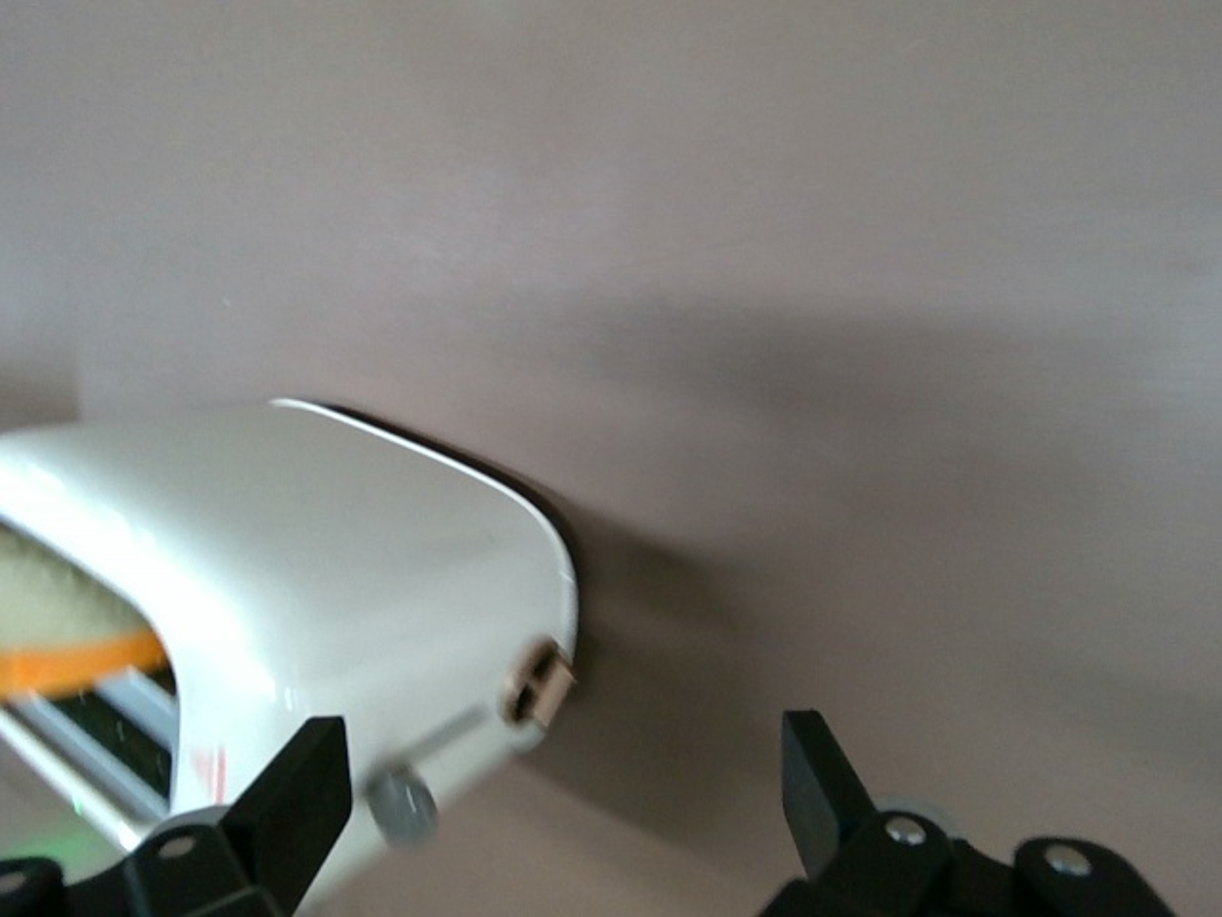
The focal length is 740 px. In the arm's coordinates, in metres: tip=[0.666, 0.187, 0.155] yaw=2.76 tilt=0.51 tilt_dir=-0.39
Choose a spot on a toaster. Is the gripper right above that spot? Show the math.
Toaster: pixel (327, 553)
Where the gripper would land: (797, 544)
Gap right in the image ≈ -0.128 m
Gap up in the image ≈ 0.011 m
Image right, in the arm's axes = (cos(yaw), sin(yaw)) = (cos(2.76), sin(2.76)) = (-0.928, 0.372)
Image up, in the arm's axes = (-sin(yaw), cos(yaw)) = (-0.372, -0.928)
Move = gap right × image right + gap up × image up = -0.128 × (-0.928, 0.372) + 0.011 × (-0.372, -0.928) = (0.115, -0.058) m
New position = tip + move = (0.666, 0.187) + (0.115, -0.058) = (0.781, 0.129) m
Length of the move = √(0.115² + (-0.058)²) = 0.129 m
Lined up (within 0.02 m)? 0.129 ≥ 0.02, so no
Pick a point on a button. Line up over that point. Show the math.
Button: pixel (403, 805)
Where the gripper would land: (797, 544)
Gap right in the image ≈ -0.084 m
Gap up in the image ≈ -0.062 m
Image right, in the arm's axes = (cos(yaw), sin(yaw)) = (cos(2.76), sin(2.76)) = (-0.928, 0.372)
Image up, in the arm's axes = (-sin(yaw), cos(yaw)) = (-0.372, -0.928)
Move = gap right × image right + gap up × image up = -0.084 × (-0.928, 0.372) + (-0.062) × (-0.372, -0.928) = (0.101, 0.026) m
New position = tip + move = (0.666, 0.187) + (0.101, 0.026) = (0.767, 0.213) m
Length of the move = √(0.101² + 0.026²) = 0.104 m
Lined up to begin with (within 0.02 m)? 0.104 ≥ 0.02, so no
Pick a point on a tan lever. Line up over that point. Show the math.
Tan lever: pixel (537, 682)
Where the gripper would land: (797, 544)
Gap right in the image ≈ -0.098 m
Gap up in the image ≈ -0.060 m
Image right, in the arm's axes = (cos(yaw), sin(yaw)) = (cos(2.76), sin(2.76)) = (-0.928, 0.372)
Image up, in the arm's axes = (-sin(yaw), cos(yaw)) = (-0.372, -0.928)
Move = gap right × image right + gap up × image up = -0.098 × (-0.928, 0.372) + (-0.060) × (-0.372, -0.928) = (0.113, 0.019) m
New position = tip + move = (0.666, 0.187) + (0.113, 0.019) = (0.779, 0.206) m
Length of the move = √(0.113² + 0.019²) = 0.115 m
Lined up to begin with (within 0.02 m)? 0.115 ≥ 0.02, so no
